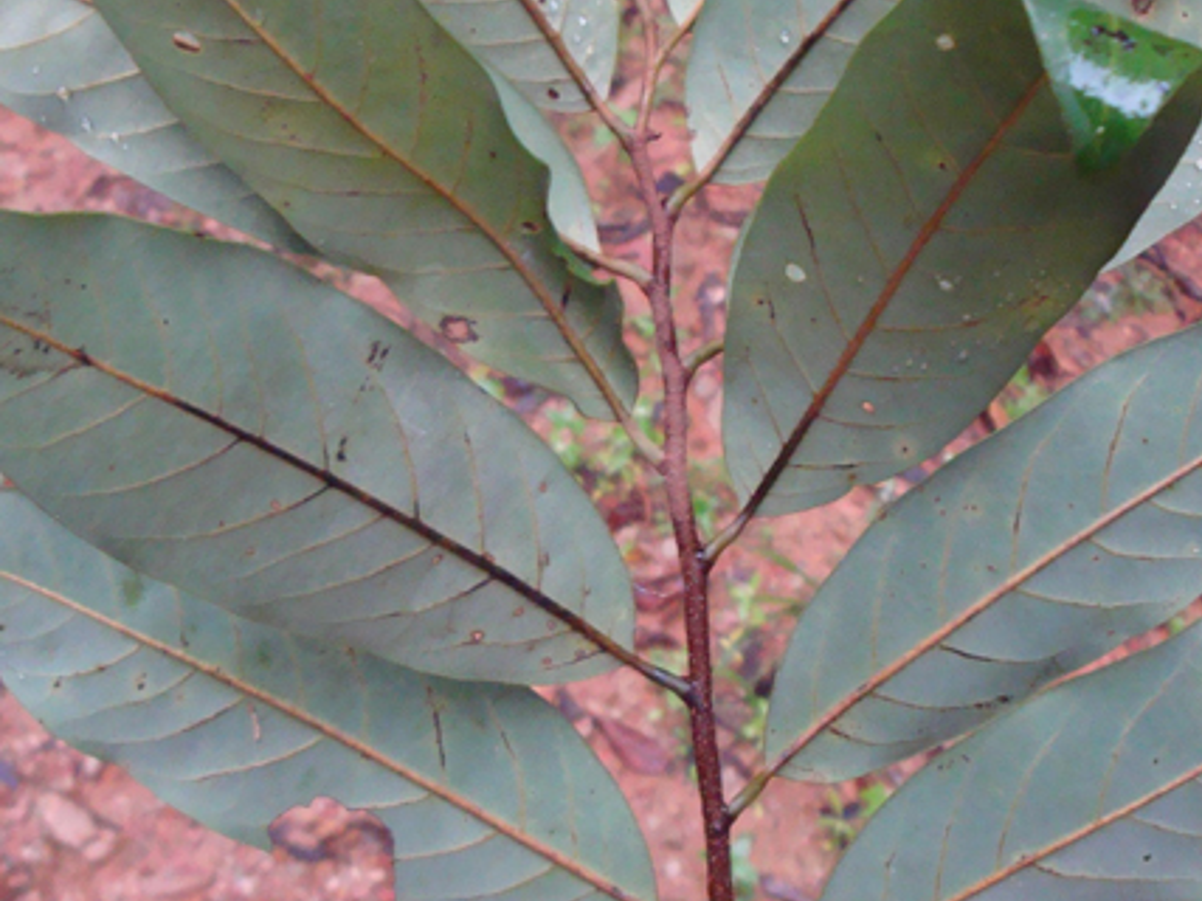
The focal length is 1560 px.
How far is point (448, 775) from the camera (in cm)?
22.4
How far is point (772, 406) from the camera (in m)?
0.21
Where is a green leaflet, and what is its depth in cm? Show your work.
Pixel: (938, 223)
Endpoints: (741, 494), (1102, 15)
Apparent size = sqrt((1102 - 741)**2 + (494 - 15)**2) = 600 px
True size ~ 7.0 cm
Depth = focal length * true size / apparent size = 1560 * 7.0 / 600 = 18.2 cm
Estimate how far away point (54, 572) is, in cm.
23.4
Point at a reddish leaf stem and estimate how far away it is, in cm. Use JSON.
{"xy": [691, 603], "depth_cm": 22.3}
